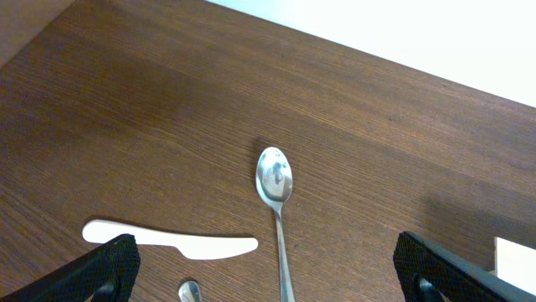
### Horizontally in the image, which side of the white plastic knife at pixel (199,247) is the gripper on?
right

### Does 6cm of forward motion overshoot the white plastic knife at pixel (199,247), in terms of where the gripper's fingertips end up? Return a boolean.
false

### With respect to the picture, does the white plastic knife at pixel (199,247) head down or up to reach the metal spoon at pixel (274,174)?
up

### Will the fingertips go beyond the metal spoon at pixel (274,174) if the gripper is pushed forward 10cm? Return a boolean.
false

